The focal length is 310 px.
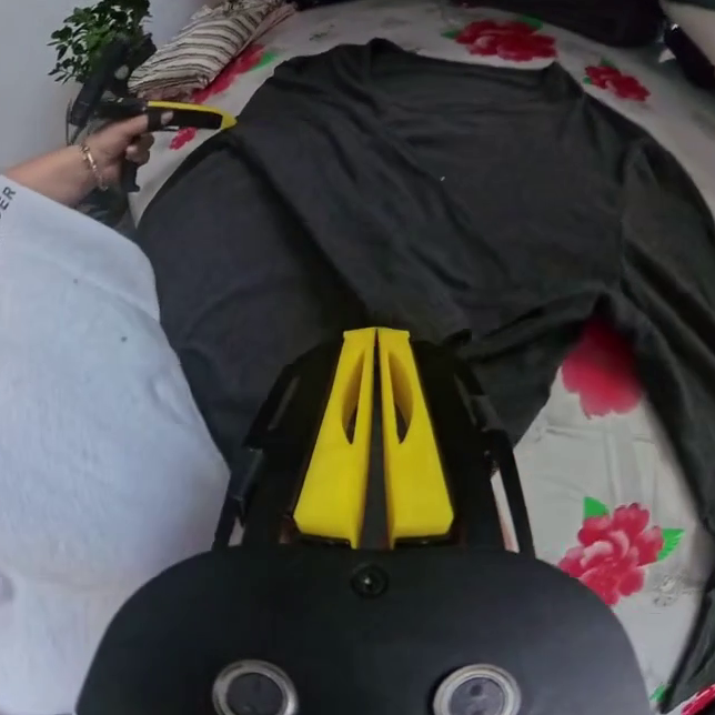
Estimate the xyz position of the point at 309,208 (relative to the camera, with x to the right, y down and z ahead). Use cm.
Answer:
(-5.7, -17.6, 34.0)

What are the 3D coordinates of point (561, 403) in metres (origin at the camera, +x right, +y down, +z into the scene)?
(0.171, 0.041, 0.229)

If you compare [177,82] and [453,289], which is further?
[177,82]

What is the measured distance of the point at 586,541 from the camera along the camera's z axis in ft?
0.646

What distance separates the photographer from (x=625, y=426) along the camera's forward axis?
0.205 m

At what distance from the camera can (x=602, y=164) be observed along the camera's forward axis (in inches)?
9.26

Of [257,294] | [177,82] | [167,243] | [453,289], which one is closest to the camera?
[453,289]

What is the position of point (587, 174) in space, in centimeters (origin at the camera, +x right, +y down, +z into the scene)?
(24.7, -18.8, 24.1)

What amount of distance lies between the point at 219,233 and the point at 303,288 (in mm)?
180

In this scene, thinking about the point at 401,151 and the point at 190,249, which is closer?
the point at 401,151

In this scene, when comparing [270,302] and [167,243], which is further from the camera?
[167,243]

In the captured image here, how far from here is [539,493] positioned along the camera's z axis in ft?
0.727

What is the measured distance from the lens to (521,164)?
0.272 m

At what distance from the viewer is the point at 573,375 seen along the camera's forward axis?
229 mm

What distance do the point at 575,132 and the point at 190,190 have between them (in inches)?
22.78

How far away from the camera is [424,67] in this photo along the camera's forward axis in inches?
13.87

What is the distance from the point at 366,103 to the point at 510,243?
31.0 cm

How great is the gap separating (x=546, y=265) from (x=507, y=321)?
0.219 ft

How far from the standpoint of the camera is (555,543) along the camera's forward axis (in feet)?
0.677

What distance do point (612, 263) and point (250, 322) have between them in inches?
14.69

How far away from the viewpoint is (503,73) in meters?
0.305

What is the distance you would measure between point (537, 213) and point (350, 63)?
0.433m

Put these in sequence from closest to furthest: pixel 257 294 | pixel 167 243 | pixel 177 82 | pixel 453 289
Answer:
1. pixel 453 289
2. pixel 257 294
3. pixel 167 243
4. pixel 177 82
